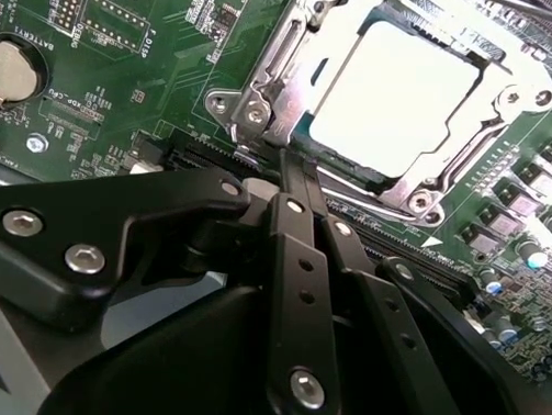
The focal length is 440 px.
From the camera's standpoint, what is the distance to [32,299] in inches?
2.57

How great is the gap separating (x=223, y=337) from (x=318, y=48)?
9.4 centimetres

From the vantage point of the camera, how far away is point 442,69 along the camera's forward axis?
135 millimetres

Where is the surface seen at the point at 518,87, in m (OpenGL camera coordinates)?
(0.078, 0.039, -0.141)

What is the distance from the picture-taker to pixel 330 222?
0.403 ft

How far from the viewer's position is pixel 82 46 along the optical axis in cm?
13.8

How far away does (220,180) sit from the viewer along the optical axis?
112 mm

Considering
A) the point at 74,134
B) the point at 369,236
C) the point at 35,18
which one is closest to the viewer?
the point at 35,18

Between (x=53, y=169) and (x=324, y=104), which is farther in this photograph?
(x=53, y=169)

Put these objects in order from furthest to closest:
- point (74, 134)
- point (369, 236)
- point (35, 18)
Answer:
point (369, 236)
point (74, 134)
point (35, 18)

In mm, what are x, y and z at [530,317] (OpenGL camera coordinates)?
(118, -51, -205)

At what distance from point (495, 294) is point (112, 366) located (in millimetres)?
183

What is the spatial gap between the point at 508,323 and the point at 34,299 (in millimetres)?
201

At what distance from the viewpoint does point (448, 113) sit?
0.471 ft

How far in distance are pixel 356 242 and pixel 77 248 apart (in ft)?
0.245

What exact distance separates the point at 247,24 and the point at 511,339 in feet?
0.605

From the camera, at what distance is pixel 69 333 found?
2.69 inches

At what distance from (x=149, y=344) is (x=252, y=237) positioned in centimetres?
4.8

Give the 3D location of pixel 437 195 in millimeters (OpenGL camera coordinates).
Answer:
(59, 4, -163)

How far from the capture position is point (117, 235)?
78 millimetres

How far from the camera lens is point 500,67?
136 mm

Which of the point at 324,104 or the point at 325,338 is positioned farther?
the point at 324,104

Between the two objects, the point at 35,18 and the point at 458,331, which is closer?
the point at 458,331
